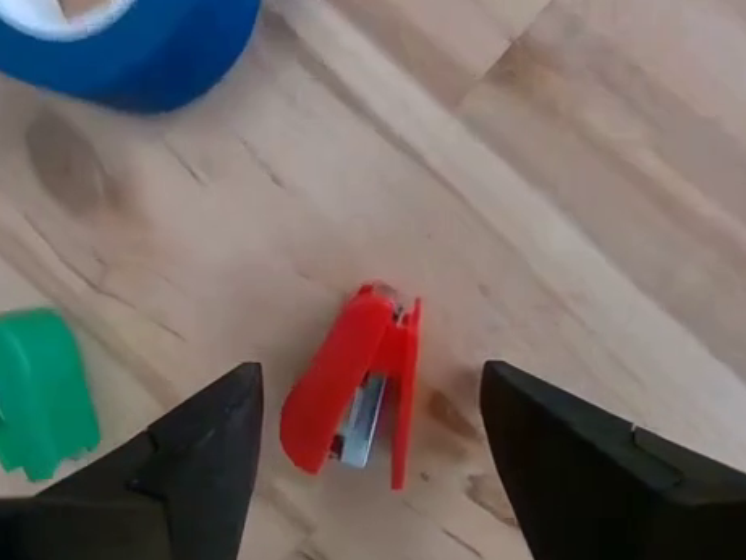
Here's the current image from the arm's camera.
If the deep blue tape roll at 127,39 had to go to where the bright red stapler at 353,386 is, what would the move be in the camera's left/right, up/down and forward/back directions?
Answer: Right 41 millimetres, down 64 millimetres, forward 12 millimetres
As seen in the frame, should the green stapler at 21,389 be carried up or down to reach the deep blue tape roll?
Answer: Up
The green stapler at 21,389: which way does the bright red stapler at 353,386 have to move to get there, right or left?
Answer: Left
